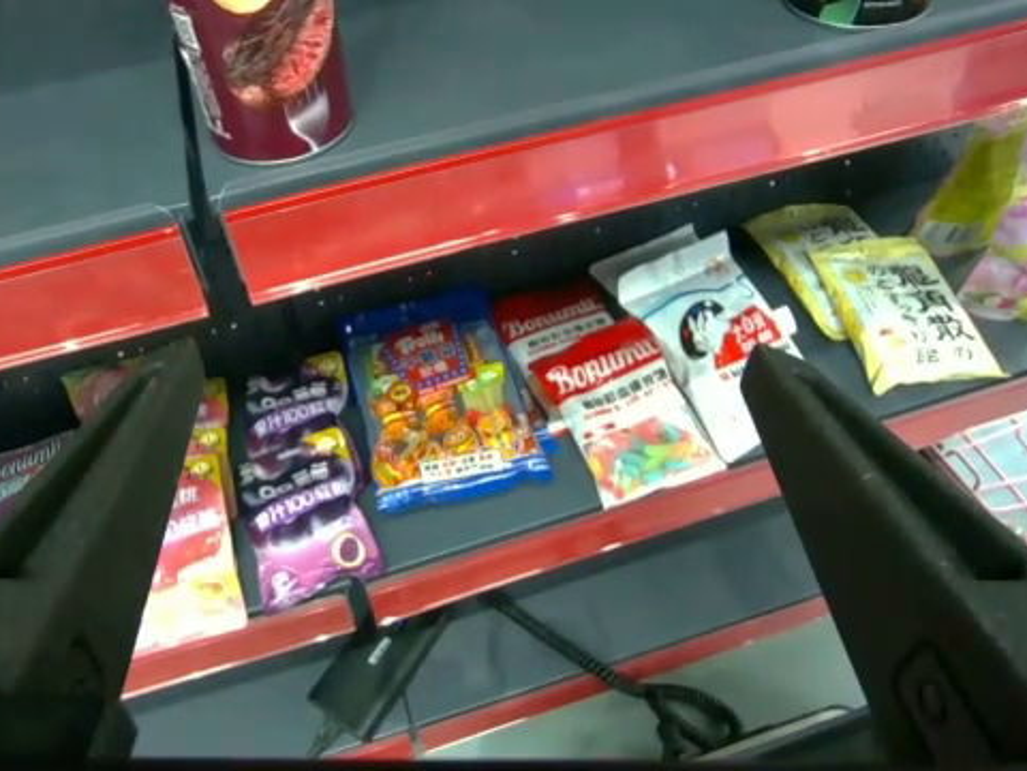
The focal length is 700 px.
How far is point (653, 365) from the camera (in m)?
0.672
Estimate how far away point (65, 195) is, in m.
0.299
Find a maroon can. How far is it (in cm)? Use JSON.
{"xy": [262, 43], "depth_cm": 26.0}
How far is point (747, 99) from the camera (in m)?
0.305
